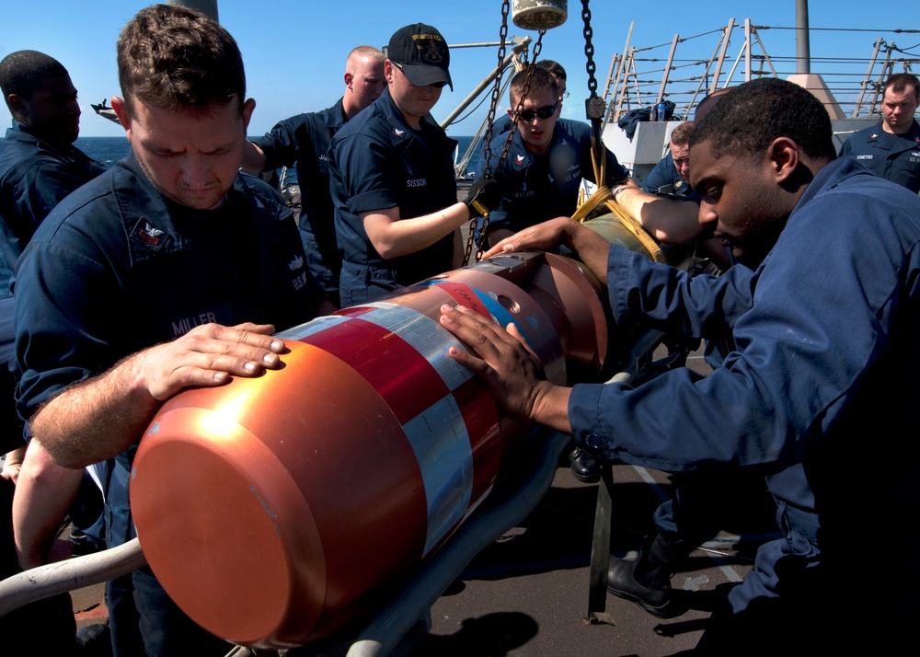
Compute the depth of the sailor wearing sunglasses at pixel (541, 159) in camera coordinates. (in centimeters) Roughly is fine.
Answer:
In camera coordinates, the sailor wearing sunglasses at pixel (541, 159) has a depth of 245 cm.
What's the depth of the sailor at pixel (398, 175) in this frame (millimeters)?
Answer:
The sailor at pixel (398, 175) appears at a camera distance of 1973 mm.
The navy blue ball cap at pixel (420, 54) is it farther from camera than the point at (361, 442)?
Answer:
yes
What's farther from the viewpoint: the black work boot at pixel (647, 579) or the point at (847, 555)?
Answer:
In this photo, of the black work boot at pixel (647, 579) and the point at (847, 555), the more distant one is the black work boot at pixel (647, 579).
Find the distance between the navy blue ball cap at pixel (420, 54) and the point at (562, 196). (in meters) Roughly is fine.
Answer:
In the real scene, the navy blue ball cap at pixel (420, 54) and the point at (562, 196) are separated by 0.73 m, point to point.
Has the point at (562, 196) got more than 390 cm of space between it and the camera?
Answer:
no
